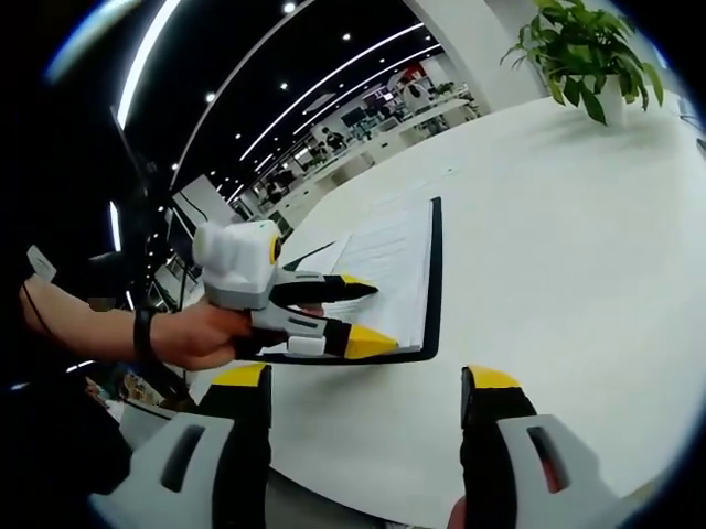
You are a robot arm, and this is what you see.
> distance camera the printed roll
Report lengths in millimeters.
Not in frame.
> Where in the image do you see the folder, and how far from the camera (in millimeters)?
(432, 277), 265 millimeters
